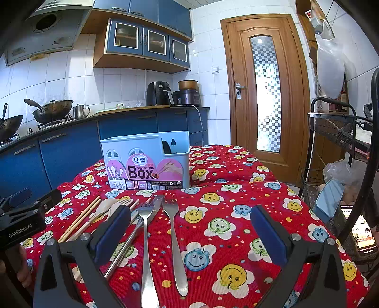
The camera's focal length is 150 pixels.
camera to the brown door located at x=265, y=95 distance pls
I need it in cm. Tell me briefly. Estimated at 120.0 cm.
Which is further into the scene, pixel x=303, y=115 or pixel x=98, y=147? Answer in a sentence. Pixel x=303, y=115 is farther.
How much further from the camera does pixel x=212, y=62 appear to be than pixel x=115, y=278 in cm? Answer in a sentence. It's 127.1 cm farther away.
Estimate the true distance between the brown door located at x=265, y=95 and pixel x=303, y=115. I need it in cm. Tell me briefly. About 43.7 cm apart.
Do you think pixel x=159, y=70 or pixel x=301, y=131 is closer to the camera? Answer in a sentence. It looks like pixel x=301, y=131 is nearer.
